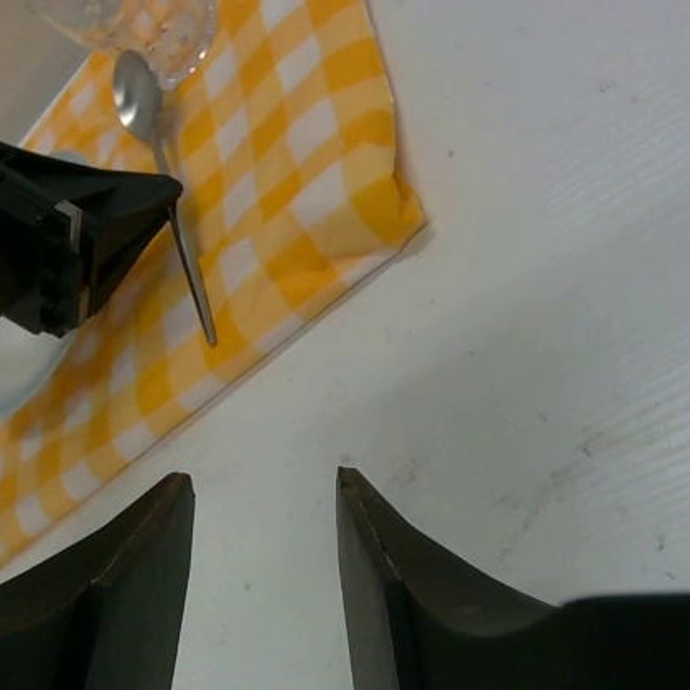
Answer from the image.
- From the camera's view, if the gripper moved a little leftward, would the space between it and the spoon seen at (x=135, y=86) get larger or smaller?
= smaller
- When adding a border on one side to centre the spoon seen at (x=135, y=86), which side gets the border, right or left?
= left
